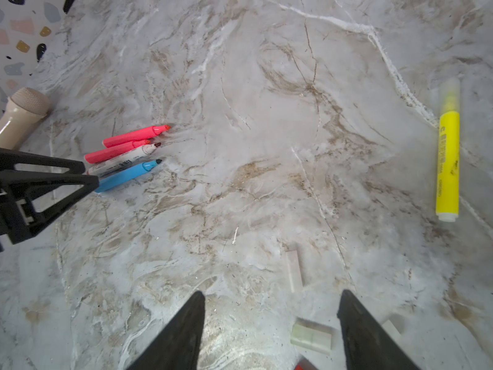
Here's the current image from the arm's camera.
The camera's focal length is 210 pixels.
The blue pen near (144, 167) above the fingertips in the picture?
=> Yes
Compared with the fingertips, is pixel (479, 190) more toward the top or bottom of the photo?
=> Top
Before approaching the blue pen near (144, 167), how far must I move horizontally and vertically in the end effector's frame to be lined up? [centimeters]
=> Left by 18.2 centimeters, down by 2.3 centimeters
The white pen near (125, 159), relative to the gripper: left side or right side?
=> Left
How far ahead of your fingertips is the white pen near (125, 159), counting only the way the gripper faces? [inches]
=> 8.7 inches
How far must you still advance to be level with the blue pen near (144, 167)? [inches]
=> 8.1 inches
